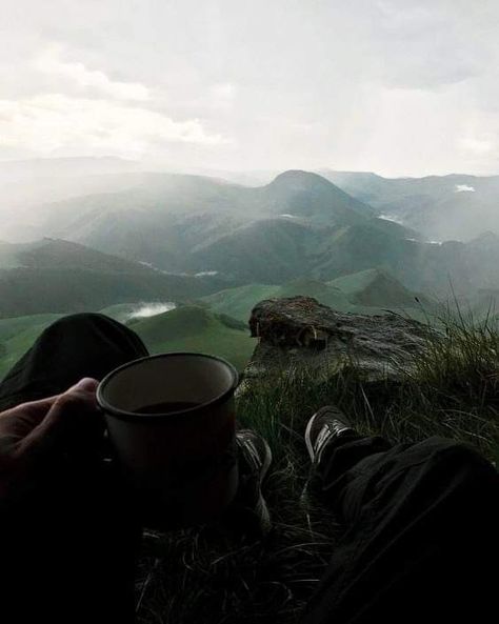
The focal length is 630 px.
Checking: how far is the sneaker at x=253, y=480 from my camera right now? 1134 millimetres
